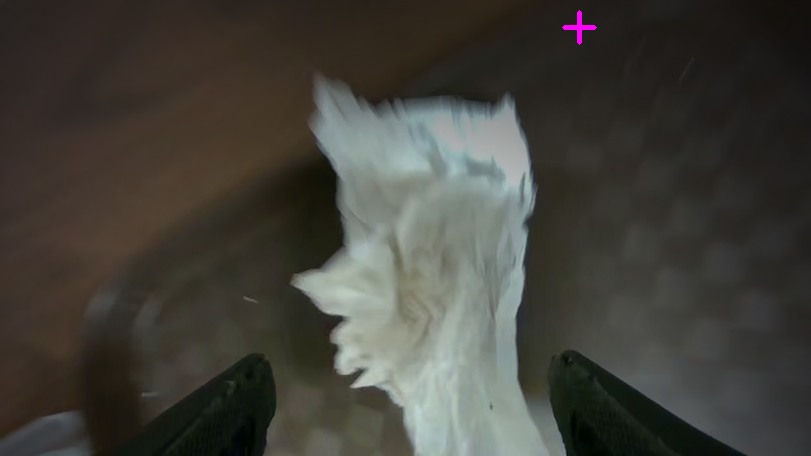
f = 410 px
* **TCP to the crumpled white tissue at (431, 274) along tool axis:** 38 mm
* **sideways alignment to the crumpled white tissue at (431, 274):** right: 8 mm
